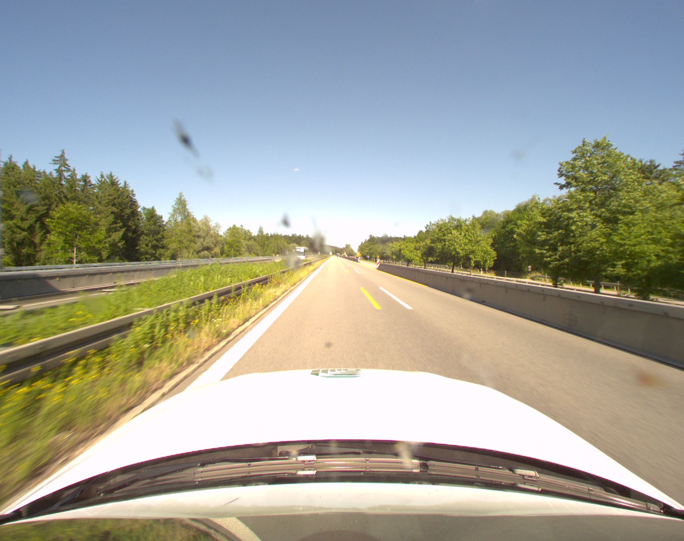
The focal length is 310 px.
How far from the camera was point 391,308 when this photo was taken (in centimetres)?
887

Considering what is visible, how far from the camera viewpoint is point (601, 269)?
1365 cm

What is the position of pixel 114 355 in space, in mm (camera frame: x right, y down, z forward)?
(-2489, 911, 3322)

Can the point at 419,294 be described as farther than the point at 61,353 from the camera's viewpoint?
Yes

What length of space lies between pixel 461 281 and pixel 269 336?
25.7ft

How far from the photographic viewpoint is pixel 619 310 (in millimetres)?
5195

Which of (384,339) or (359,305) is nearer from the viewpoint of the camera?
(384,339)

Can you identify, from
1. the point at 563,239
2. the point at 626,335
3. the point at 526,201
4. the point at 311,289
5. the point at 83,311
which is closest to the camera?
the point at 83,311

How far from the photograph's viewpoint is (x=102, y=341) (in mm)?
3420

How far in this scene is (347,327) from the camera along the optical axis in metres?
6.73

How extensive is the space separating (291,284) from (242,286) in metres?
5.99

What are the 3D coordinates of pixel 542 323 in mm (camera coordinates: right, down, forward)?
(4304, 1117, 6873)

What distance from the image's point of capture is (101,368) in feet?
10.1

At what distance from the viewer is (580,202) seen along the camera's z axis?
14.6 metres

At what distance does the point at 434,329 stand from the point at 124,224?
237 feet

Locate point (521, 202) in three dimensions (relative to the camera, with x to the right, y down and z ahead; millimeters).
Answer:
(45377, -17035, 78746)

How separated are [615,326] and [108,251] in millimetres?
28813

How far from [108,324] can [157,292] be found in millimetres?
1835

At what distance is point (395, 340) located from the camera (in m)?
5.62

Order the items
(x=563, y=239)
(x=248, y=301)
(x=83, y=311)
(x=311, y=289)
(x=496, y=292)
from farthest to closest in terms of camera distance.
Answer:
(x=563, y=239) > (x=311, y=289) > (x=496, y=292) > (x=248, y=301) > (x=83, y=311)

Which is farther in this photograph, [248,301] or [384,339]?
[248,301]

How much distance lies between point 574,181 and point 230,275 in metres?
17.8

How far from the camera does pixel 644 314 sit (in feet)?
15.7
